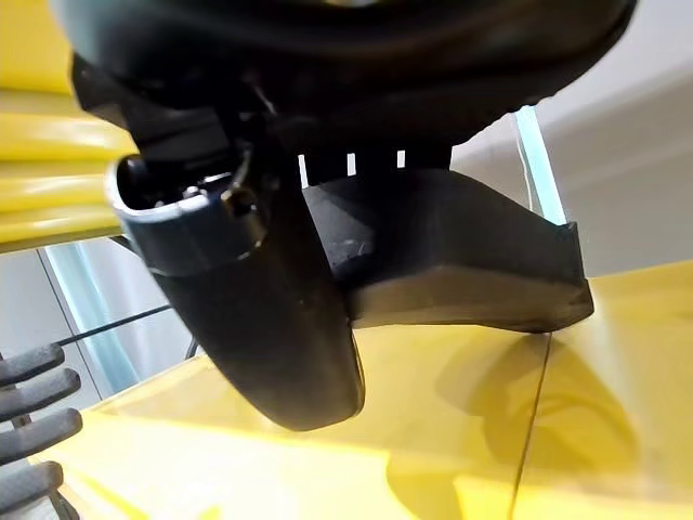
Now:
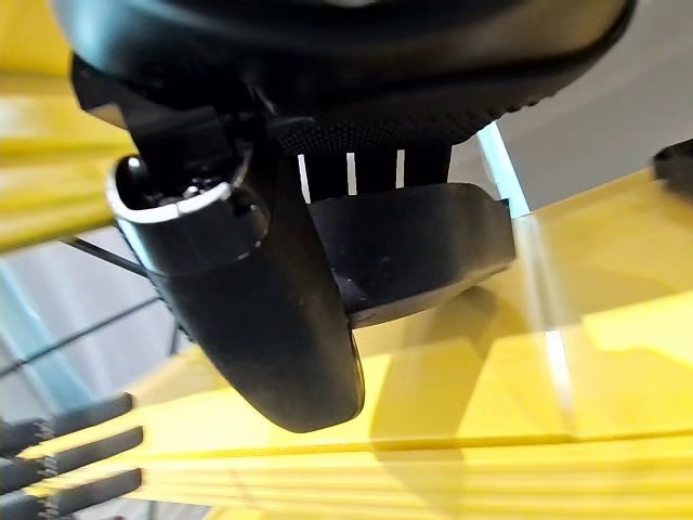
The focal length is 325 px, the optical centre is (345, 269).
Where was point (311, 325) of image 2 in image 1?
on the gripper
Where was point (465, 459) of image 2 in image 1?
out of view
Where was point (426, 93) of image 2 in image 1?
on the gripper
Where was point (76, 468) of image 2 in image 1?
out of view
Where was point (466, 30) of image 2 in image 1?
on the gripper
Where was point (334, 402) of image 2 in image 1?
on the gripper
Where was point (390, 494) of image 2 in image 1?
out of view
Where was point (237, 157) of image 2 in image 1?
on the gripper
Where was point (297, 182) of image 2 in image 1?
on the gripper
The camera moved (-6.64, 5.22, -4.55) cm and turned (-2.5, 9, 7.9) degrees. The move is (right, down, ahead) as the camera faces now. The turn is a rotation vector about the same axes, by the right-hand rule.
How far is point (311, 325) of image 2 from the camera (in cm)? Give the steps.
In image 1: it moves with the camera, so can't triangulate
Depth by eye ~ 6.9 cm
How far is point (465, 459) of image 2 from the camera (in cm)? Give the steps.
In image 1: out of view, so can't triangulate
Depth by eye ~ 11.4 cm
